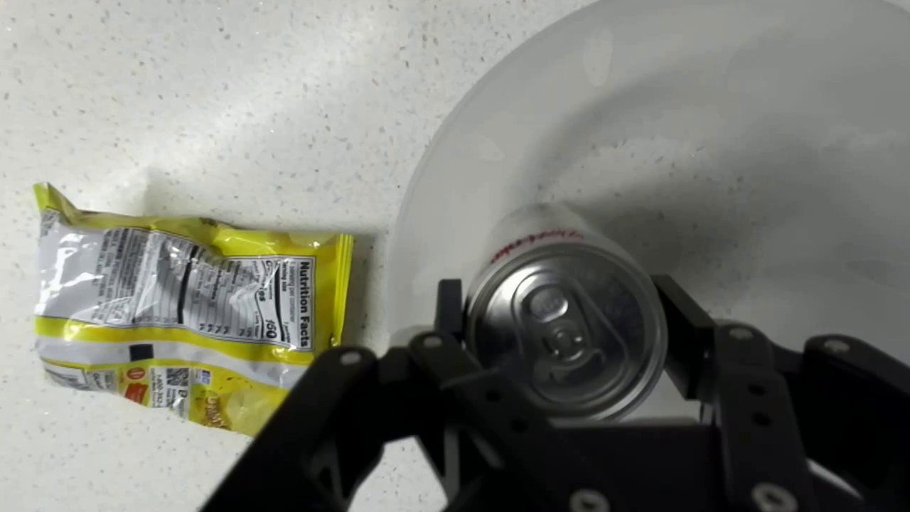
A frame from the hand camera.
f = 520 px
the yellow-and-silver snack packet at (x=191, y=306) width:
9.5 centimeters
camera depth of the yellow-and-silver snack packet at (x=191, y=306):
23.6 centimeters
